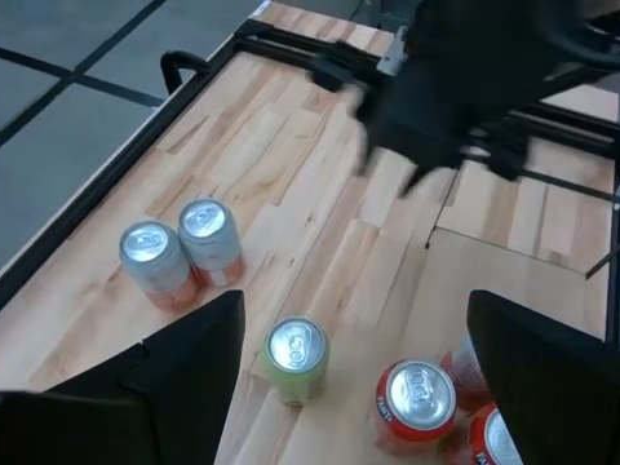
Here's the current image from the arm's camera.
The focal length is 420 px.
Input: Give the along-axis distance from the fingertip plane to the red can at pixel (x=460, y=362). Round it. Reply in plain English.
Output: 10 inches or so.
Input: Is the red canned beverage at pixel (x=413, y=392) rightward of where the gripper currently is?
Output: yes
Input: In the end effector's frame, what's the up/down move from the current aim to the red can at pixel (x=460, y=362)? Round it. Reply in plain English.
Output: A correction of 8 inches down.
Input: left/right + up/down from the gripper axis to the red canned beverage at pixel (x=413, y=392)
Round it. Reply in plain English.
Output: Shift 3 inches right and 7 inches down.
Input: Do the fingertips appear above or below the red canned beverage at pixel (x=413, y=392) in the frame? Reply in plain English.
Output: The fingertips appear above the red canned beverage at pixel (x=413, y=392) in the frame.
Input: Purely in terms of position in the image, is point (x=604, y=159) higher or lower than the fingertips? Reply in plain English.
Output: Point (x=604, y=159) is higher in the image.
